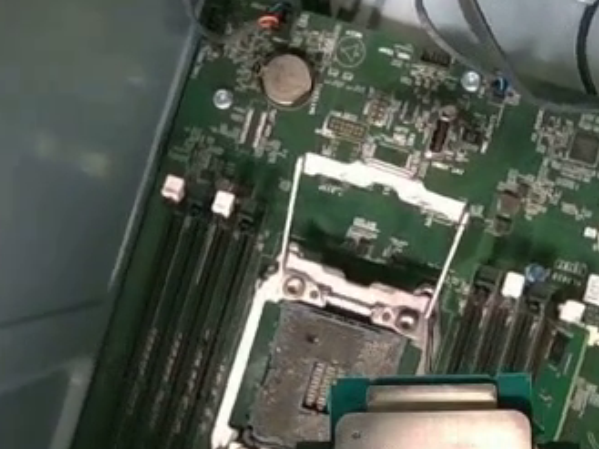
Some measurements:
Please tell me the depth of the point at 106,68 as seen from the camera.
Answer:
around 23.8 cm
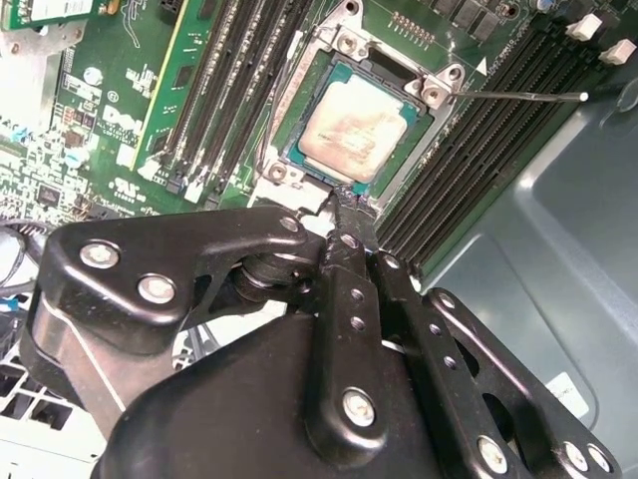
Please tell me the depth of the point at 36,105 as seen from the camera.
Answer:
around 18.3 cm
